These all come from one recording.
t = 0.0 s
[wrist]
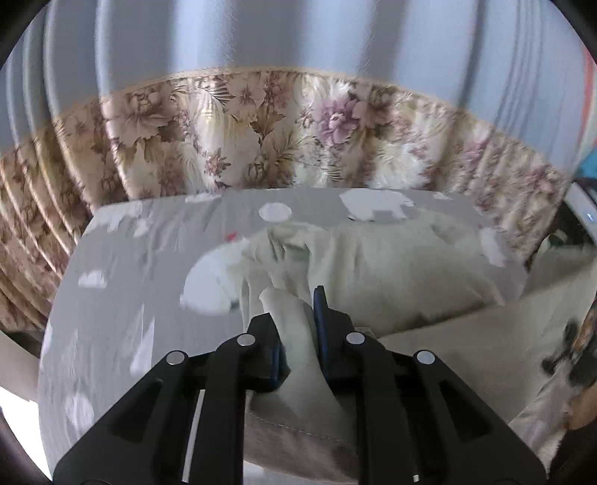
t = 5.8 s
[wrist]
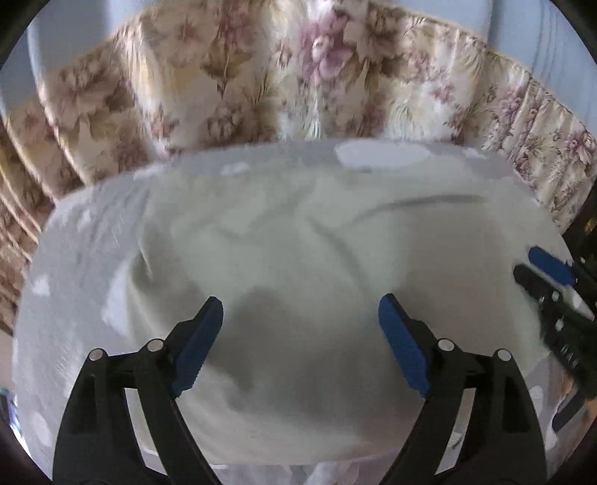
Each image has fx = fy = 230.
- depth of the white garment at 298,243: 16 centimeters.
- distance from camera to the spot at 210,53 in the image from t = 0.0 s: 27 centimeters.
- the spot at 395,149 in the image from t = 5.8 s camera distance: 33 centimeters.
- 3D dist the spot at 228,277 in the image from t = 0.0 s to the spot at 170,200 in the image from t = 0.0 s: 25 centimeters.
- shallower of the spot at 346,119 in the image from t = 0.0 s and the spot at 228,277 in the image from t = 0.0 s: The spot at 228,277 in the image from t = 0.0 s.
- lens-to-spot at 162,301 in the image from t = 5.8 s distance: 13 centimeters.
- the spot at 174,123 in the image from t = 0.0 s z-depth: 41 centimeters.
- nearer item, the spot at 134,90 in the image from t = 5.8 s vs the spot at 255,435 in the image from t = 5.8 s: The spot at 255,435 in the image from t = 5.8 s.
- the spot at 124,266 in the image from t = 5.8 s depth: 20 centimeters.
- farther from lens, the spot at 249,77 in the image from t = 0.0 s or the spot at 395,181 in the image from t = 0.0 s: The spot at 395,181 in the image from t = 0.0 s.
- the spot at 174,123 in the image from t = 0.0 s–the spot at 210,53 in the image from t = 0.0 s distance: 20 centimeters.
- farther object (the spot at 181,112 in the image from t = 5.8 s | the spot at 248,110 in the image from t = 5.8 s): The spot at 248,110 in the image from t = 5.8 s.
